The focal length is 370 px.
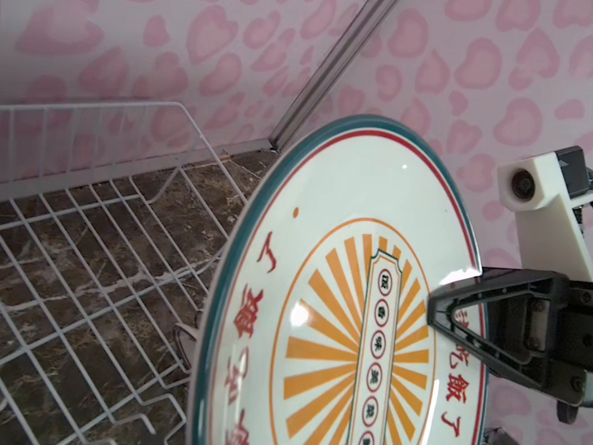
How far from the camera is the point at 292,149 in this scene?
0.431 ft

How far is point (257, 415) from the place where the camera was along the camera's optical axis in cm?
12.6

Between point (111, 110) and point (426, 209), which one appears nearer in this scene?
point (426, 209)

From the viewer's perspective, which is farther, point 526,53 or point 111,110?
point 526,53

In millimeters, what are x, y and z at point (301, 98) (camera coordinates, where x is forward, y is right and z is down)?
(757, 12, -228)

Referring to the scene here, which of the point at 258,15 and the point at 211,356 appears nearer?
the point at 211,356

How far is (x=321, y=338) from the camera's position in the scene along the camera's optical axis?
152 millimetres

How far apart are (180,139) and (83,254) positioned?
239 millimetres

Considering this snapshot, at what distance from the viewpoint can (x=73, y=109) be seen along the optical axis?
1.396 feet

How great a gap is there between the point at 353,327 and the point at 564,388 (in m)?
0.140

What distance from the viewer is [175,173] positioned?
57.2cm

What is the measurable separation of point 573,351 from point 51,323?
425 millimetres

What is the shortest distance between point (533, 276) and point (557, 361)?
0.158ft

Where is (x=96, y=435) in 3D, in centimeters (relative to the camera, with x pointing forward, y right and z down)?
(34.1, -17.6, 17.8)

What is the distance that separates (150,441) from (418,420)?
6.43 inches

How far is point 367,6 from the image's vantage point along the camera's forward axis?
646 mm

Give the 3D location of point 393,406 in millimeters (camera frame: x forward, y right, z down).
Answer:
(186, 51, 89)

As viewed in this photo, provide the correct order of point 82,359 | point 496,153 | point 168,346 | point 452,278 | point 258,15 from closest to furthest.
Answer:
point 452,278 → point 82,359 → point 168,346 → point 258,15 → point 496,153

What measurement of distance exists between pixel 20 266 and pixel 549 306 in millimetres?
454

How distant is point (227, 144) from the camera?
2.321 ft

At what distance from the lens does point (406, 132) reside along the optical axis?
177mm

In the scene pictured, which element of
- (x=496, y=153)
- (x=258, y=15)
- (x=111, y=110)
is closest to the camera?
(x=111, y=110)

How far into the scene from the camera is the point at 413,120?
0.683m
